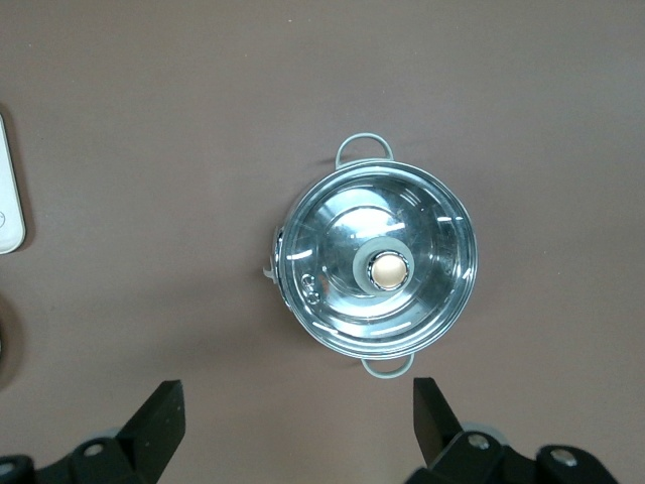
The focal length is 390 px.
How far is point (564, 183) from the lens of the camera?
59.9 centimetres

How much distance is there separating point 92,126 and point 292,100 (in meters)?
0.289

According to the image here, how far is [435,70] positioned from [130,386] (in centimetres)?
66.3

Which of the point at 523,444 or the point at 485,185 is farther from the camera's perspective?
the point at 523,444

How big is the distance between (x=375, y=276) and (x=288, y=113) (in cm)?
28.9

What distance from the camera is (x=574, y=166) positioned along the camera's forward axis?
59.7 centimetres

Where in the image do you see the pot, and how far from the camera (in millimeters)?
[376, 270], 417 millimeters

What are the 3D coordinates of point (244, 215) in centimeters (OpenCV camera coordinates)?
(-11.9, -4.2, 57.8)

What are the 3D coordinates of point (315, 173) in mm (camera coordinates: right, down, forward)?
(-13, -103, 577)

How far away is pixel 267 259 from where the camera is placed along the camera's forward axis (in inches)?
23.09

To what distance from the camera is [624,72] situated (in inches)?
23.02

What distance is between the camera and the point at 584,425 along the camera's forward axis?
2.110 feet

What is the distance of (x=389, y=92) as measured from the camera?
1.870 feet

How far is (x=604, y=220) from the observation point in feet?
1.995

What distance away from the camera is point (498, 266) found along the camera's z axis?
1.993 feet

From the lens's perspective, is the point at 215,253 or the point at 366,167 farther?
the point at 215,253

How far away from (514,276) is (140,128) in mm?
606

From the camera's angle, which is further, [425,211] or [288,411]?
[288,411]
